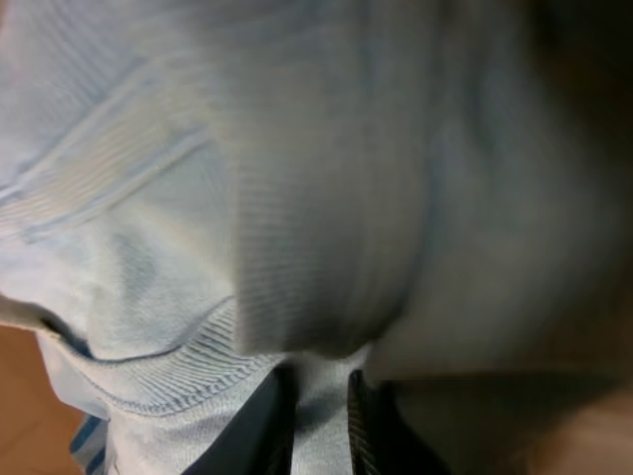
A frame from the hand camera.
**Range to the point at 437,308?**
Estimated at 8.2 centimeters.

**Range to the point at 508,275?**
Estimated at 7.5 centimeters.

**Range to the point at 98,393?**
Estimated at 12.8 centimeters.

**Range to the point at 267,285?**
Estimated at 8.6 centimeters.

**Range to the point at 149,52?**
Estimated at 7.9 centimeters.

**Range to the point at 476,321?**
Estimated at 8.0 centimeters.

